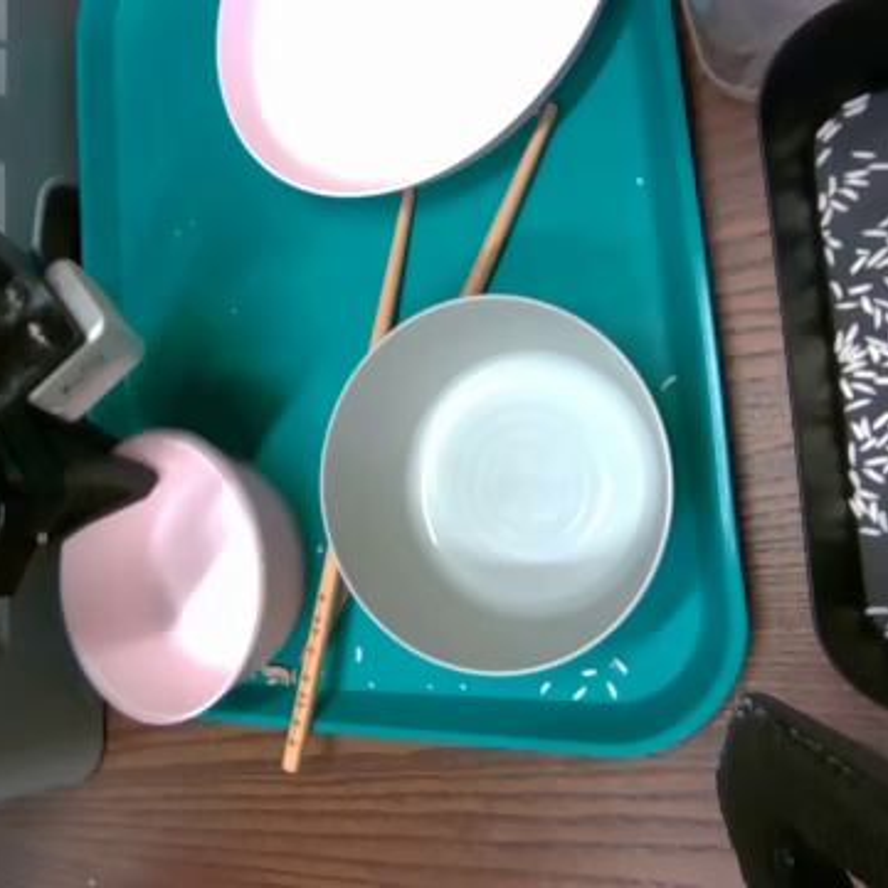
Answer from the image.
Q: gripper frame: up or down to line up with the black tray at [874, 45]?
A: up
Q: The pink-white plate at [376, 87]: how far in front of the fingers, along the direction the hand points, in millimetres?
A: approximately 297 millimetres
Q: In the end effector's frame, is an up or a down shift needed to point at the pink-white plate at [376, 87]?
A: up
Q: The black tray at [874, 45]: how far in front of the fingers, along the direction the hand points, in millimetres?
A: approximately 174 millimetres
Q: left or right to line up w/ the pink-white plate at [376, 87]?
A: right
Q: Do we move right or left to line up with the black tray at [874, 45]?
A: right
